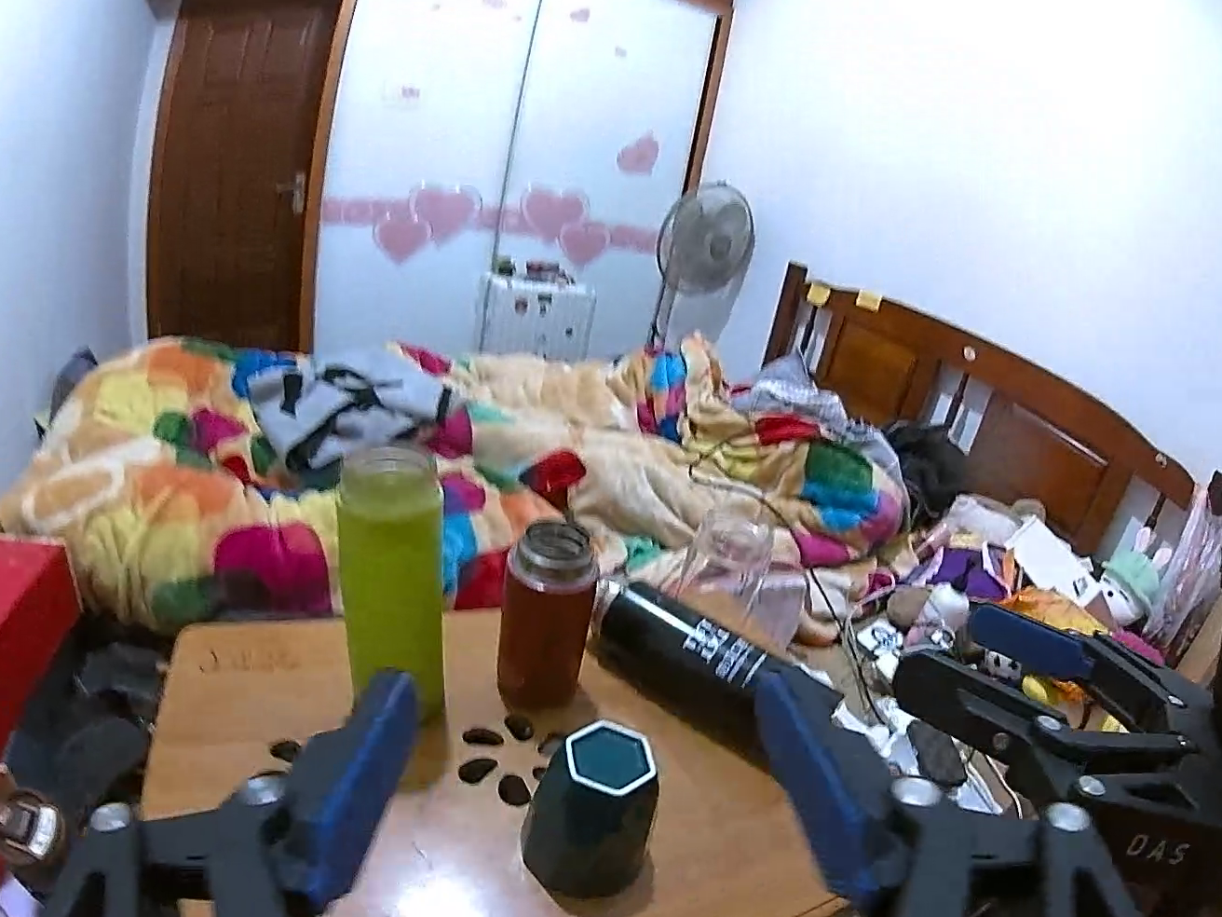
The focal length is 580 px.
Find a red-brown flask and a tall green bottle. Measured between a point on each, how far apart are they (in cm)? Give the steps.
Red-brown flask: pixel (547, 616), depth ~ 35.8 cm
Tall green bottle: pixel (390, 593), depth ~ 30.6 cm
Gap in the image plane ~ 8.7 cm
Depth gap = 35.8 - 30.6 = 5.2 cm
Total distance = sqrt(gap in the image plane**2 + depth gap**2) = sqrt(8.7**2 + 5.2**2) = 10.1 cm
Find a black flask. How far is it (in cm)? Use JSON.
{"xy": [693, 658], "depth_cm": 40.0}
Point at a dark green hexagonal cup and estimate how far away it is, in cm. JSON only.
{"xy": [590, 812], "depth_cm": 24.6}
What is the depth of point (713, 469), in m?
1.00
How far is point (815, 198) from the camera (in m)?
1.57
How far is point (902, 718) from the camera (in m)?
0.65
